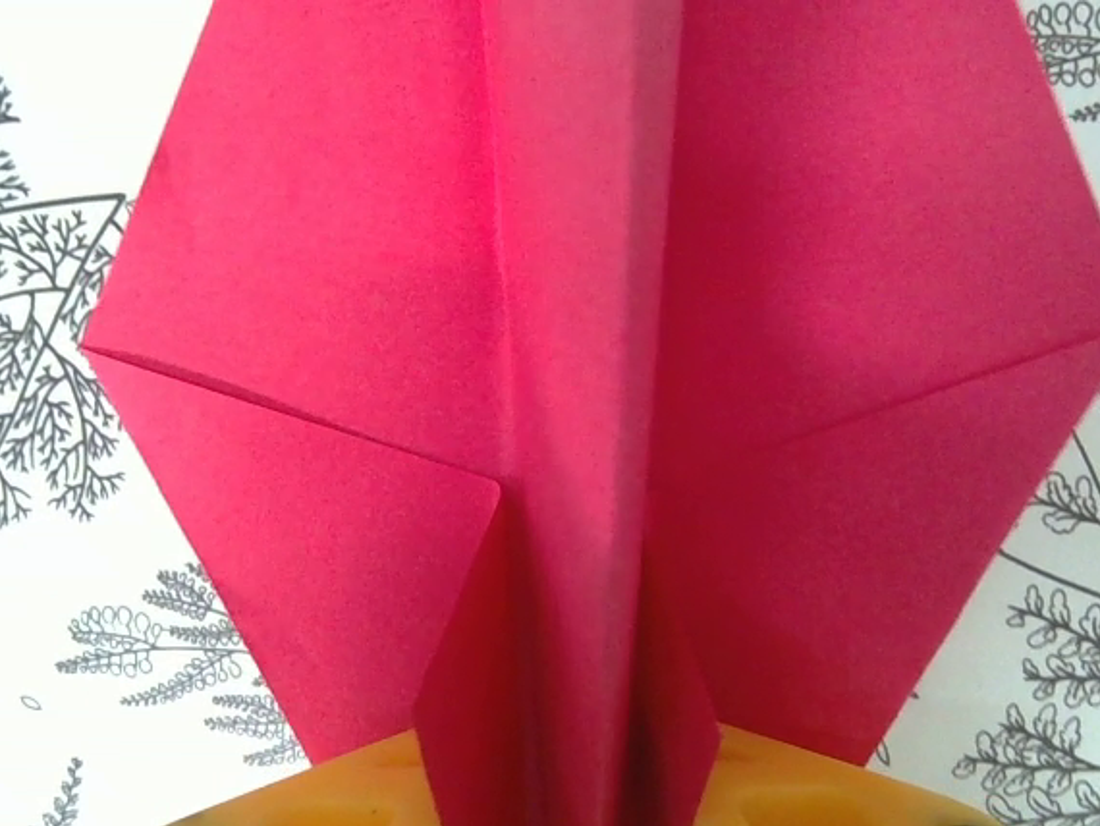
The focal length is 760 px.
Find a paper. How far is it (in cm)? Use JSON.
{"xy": [554, 251], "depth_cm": 8.1}
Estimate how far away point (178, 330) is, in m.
0.093
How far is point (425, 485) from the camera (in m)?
0.093
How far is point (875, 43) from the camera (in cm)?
8.8
